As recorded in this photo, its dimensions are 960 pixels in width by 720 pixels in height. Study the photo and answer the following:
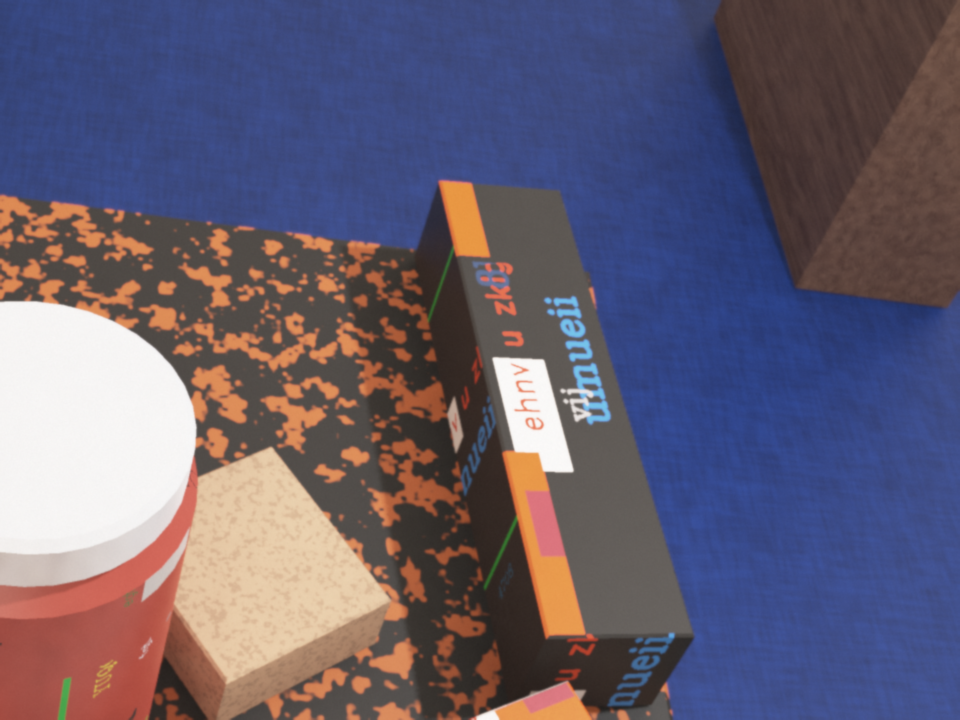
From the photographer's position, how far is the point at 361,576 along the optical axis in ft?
1.498

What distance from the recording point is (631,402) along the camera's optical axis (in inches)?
62.92

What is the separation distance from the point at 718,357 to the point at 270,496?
1.246 metres

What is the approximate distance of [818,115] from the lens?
1768 millimetres

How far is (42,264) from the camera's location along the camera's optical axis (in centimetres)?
53.7

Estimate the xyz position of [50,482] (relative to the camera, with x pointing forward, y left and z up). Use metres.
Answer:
(0.322, 0.085, -0.024)

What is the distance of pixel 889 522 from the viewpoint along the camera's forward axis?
1.580m

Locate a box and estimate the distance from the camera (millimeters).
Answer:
[265, 590], 445 millimeters

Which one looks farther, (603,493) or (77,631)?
(603,493)

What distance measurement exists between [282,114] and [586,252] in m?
0.358

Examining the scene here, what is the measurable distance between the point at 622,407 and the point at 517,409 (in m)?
0.035

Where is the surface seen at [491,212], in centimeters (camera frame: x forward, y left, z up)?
(55.4, -0.4, 5.0)

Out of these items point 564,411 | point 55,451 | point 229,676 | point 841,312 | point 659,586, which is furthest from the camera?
point 841,312

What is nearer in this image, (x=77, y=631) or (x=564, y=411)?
(x=77, y=631)

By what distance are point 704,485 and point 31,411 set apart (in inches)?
49.54

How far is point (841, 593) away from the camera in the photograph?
4.929 ft

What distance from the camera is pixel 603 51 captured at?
1.993 m

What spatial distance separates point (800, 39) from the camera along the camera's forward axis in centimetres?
183.5
